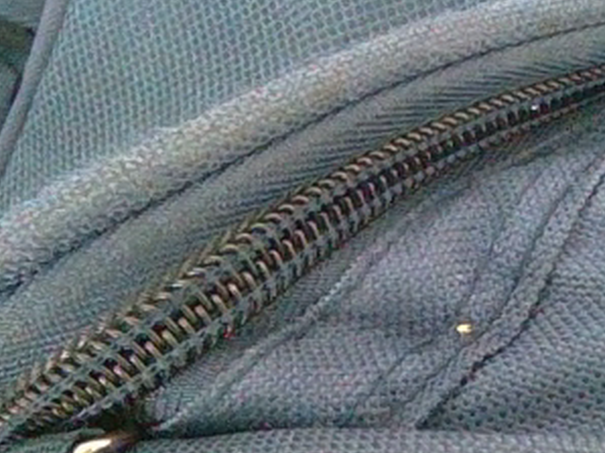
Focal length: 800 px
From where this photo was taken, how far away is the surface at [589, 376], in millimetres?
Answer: 62 mm from the camera.
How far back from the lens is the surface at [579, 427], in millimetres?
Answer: I'd estimate 61 mm.
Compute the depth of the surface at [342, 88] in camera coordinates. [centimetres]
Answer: Approximately 6.8 cm.
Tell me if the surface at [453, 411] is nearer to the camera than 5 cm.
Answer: No.
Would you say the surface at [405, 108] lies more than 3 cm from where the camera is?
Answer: Yes.
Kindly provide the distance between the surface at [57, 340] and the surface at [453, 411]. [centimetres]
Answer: approx 3.5 cm
